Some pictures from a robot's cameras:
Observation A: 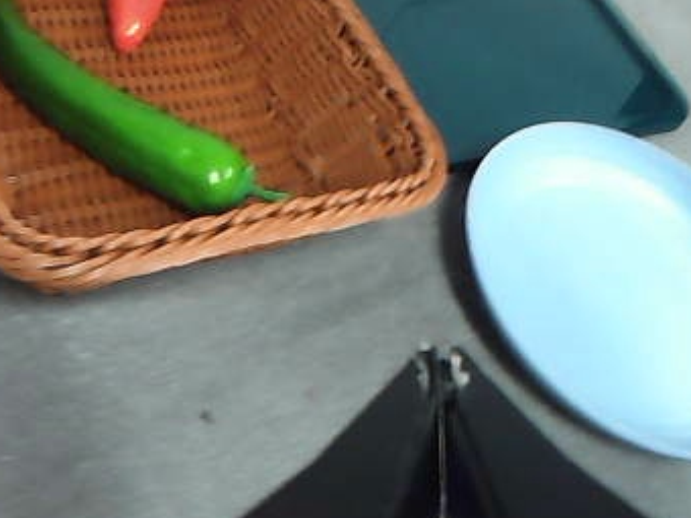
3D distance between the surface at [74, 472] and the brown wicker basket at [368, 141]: 18.0 cm
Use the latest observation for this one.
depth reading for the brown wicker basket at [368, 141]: 41.5 cm
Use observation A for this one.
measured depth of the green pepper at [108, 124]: 38.3 cm
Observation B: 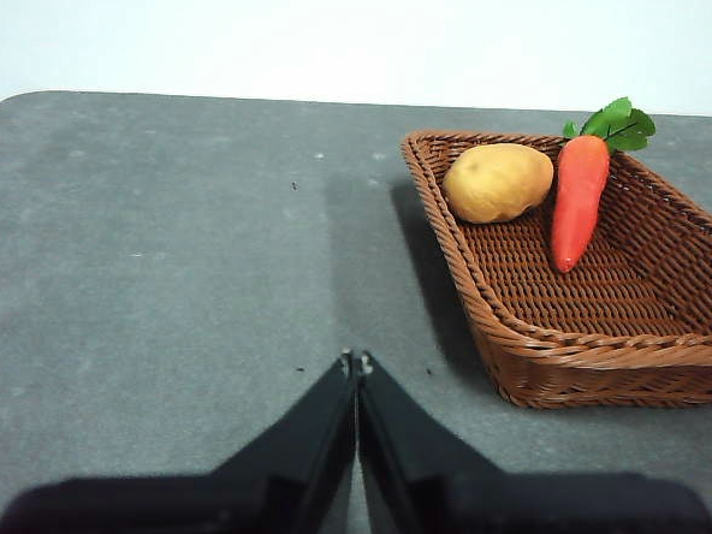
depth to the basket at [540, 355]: 23.9 cm
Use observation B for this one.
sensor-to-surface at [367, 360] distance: 12.4 cm
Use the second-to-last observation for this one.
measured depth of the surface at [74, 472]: 34.0 cm
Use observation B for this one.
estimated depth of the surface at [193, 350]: 31.2 cm
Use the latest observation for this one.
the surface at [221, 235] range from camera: 42.2 cm
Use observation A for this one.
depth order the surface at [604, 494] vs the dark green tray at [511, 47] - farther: the dark green tray at [511, 47]
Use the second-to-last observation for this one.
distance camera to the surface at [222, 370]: 38.0 cm
